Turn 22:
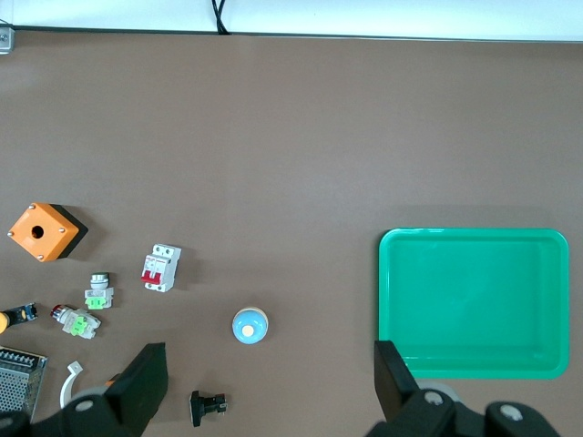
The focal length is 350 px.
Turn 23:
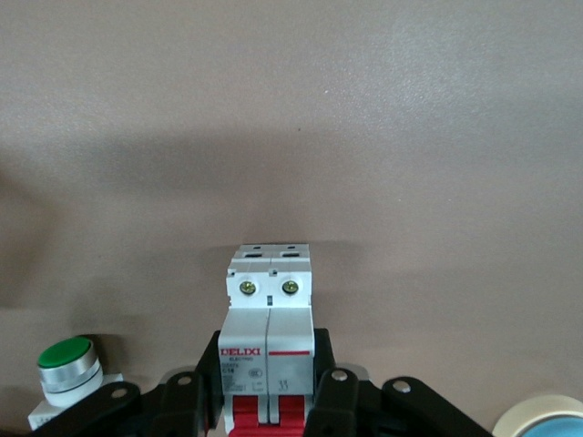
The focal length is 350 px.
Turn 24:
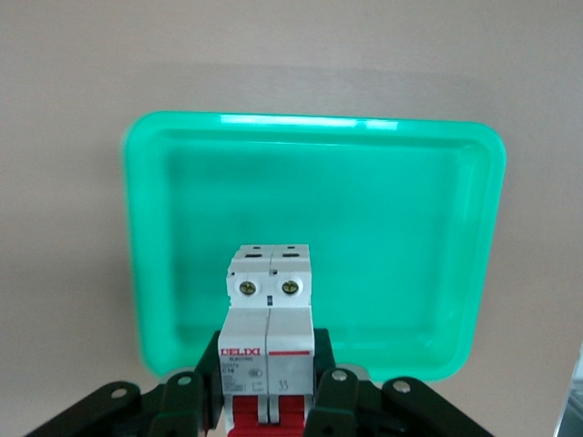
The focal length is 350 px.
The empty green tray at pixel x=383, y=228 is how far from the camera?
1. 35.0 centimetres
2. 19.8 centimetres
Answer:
1.
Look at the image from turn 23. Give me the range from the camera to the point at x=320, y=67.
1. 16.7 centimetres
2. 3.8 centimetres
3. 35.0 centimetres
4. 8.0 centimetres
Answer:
1.
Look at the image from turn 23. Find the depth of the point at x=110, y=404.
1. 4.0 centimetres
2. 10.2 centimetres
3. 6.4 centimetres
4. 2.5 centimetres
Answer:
2.
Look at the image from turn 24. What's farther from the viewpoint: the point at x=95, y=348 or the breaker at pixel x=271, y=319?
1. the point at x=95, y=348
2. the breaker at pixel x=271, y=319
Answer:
1.
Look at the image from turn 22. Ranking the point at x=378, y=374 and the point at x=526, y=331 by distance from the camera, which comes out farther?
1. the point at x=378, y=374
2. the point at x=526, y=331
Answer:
2.
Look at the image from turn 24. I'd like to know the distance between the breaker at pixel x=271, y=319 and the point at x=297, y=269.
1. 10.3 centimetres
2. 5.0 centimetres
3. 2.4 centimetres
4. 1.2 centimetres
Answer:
3.
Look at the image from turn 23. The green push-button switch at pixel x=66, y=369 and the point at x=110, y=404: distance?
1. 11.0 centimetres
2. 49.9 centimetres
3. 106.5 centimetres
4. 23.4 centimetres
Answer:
1.
